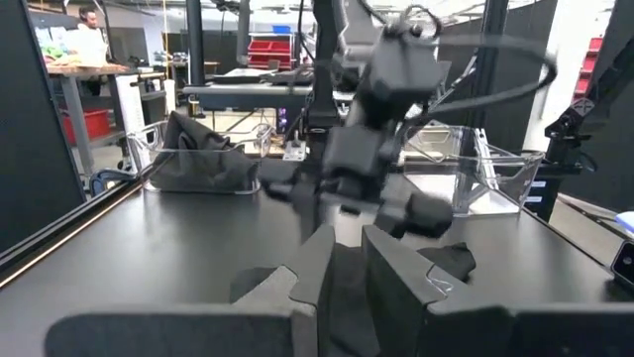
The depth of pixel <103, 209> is 56 centimetres.
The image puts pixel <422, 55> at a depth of 27 centimetres.
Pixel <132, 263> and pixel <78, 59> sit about 326 centimetres from each other.
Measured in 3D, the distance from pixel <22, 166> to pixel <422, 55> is 203 centimetres.
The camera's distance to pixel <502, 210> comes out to 57 centimetres.
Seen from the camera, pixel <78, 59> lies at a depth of 281 centimetres.
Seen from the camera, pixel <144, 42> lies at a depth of 403 centimetres.
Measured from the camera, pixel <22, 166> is 157 centimetres away.
